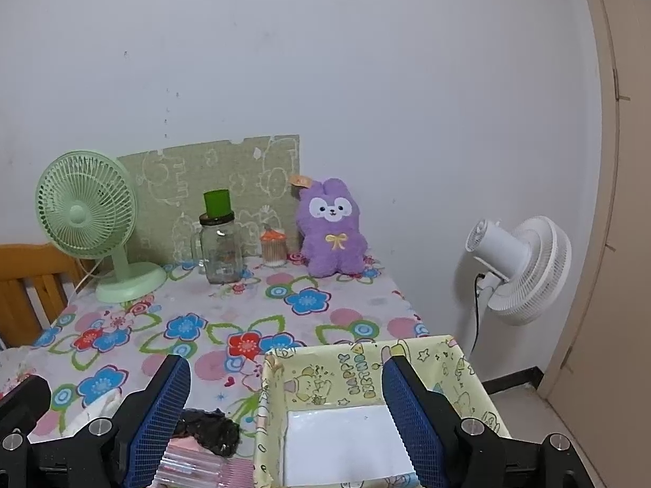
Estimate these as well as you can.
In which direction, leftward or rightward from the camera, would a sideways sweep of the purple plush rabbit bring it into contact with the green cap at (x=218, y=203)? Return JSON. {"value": "leftward"}
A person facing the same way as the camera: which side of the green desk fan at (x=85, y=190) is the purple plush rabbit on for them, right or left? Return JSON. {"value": "right"}
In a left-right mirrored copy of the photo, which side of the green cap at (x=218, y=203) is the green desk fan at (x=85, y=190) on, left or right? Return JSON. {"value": "right"}
